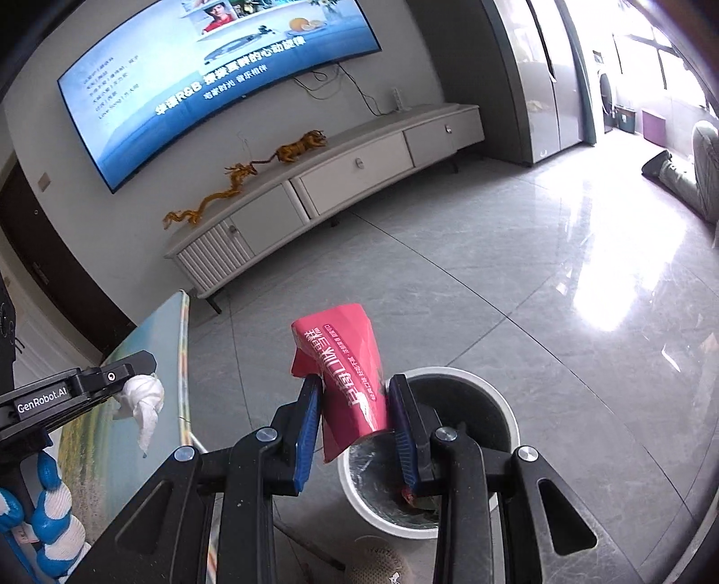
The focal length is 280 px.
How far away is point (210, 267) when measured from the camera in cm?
110.2

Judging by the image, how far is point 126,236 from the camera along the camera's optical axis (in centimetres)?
102.7

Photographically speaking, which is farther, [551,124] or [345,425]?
[551,124]

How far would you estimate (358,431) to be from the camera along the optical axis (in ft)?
0.312

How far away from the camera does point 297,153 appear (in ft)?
3.689

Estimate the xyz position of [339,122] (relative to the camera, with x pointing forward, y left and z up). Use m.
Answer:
(1.238, 0.085, 1.027)

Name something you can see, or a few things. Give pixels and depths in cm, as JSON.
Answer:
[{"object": "round trash bin", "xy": [503, 413], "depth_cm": 31.3}, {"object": "red paper cup", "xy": [346, 373], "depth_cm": 11.3}, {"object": "crumpled white tissue", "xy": [143, 397], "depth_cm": 12.7}]

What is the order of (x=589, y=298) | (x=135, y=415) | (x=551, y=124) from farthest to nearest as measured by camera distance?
(x=551, y=124) > (x=589, y=298) > (x=135, y=415)

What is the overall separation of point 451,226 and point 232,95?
3.806ft

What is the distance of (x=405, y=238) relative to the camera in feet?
3.630

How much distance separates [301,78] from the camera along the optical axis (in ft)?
3.295

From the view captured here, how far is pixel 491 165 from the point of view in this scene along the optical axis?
1.330m

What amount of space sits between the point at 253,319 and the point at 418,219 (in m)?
0.836

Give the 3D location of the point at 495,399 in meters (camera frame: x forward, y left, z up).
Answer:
(0.328, -0.190, -0.117)

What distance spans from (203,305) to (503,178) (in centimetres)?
177.1

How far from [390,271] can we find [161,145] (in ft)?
3.890

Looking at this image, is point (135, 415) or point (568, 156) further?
point (568, 156)

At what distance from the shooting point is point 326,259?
1.200 m
